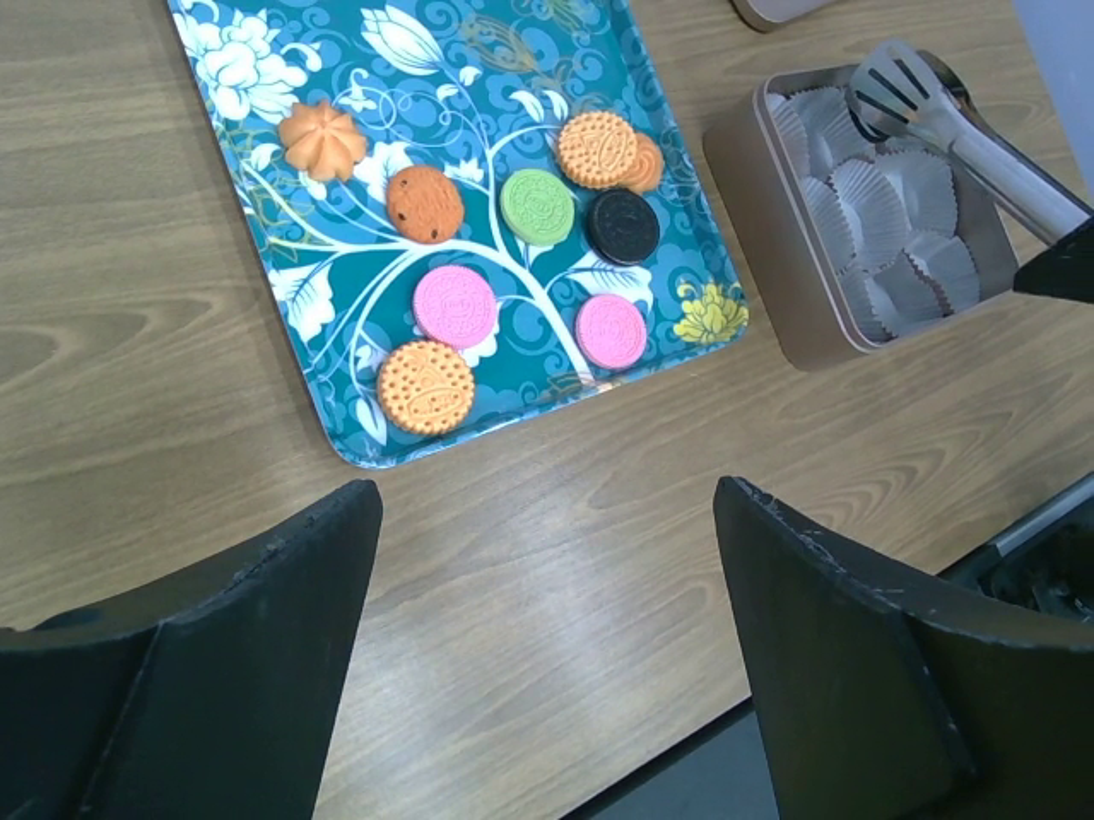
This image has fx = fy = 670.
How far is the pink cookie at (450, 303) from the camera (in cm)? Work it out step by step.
Physical span ≈ 4.4 cm
Endpoints: (415, 289), (494, 322)
Span in pixels = sqrt((494 - 415)^2 + (322 - 289)^2) = 86 px
Distance = focal length * physical span / span in pixels = 670 * 4.4 / 86 = 34.3 cm
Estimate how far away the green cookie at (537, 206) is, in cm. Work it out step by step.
Physical span ≈ 4.5 cm
Endpoints: (537, 169), (537, 245)
Span in pixels = 245 - 169 = 76 px
Distance = focal length * physical span / span in pixels = 670 * 4.5 / 76 = 39.7 cm
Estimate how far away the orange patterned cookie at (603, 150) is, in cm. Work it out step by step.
Physical span ≈ 4.6 cm
Endpoints: (558, 150), (636, 150)
Span in pixels = 636 - 558 = 78 px
Distance = focal length * physical span / span in pixels = 670 * 4.6 / 78 = 39.5 cm
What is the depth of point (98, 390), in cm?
28.7
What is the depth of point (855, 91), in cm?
42.7
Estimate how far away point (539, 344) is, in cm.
37.3
